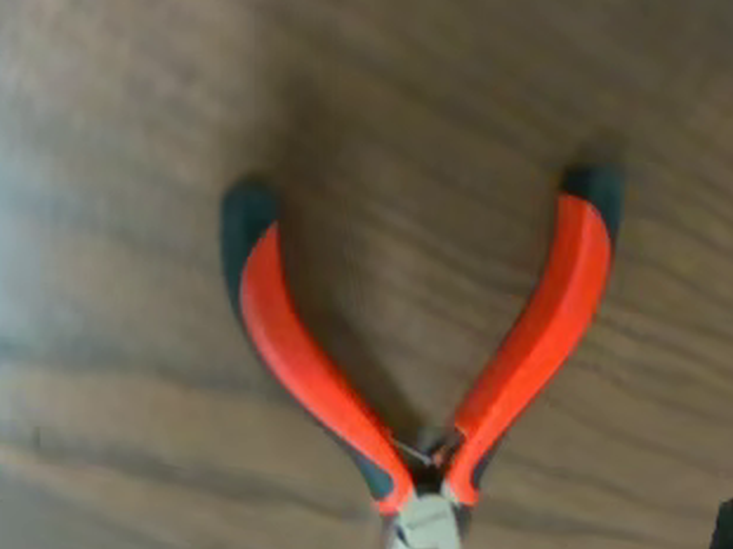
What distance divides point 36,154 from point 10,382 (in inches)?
1.90

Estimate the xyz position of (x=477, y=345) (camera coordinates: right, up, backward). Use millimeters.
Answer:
(26, -16, -179)

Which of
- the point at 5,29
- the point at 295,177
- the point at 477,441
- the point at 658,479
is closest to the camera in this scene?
the point at 5,29

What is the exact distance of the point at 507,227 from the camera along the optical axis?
173 millimetres

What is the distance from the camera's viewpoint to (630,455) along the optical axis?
0.199 metres

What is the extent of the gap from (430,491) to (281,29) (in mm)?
109

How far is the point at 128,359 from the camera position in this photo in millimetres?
160

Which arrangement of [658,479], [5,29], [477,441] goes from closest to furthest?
1. [5,29]
2. [477,441]
3. [658,479]

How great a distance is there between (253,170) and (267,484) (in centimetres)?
7.3

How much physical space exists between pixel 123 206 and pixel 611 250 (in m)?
0.106

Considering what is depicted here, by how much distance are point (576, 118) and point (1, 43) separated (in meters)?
0.117

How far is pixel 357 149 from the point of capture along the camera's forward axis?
159 mm

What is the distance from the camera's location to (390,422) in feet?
0.588

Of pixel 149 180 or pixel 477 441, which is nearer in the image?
pixel 149 180

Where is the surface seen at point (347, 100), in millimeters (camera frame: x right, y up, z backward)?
(-4, 35, -156)

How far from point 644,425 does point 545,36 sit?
101 millimetres

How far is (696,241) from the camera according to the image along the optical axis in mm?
185

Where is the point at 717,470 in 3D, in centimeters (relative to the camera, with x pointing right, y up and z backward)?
(9.4, -5.2, -20.7)

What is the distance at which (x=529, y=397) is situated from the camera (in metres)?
0.177

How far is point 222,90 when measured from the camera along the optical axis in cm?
15.0

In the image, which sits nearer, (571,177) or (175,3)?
(175,3)

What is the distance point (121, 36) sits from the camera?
142 millimetres

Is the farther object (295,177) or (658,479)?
(658,479)
